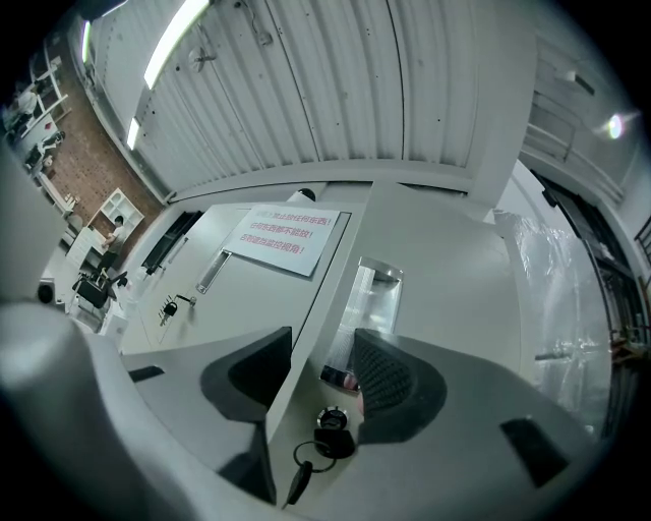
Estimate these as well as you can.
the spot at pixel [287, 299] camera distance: 8 in.
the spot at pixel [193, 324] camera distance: 8 in.
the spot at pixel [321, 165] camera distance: 50 in.
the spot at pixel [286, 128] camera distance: 44 in.
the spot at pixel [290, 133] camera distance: 45 in.
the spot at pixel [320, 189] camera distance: 48 in.
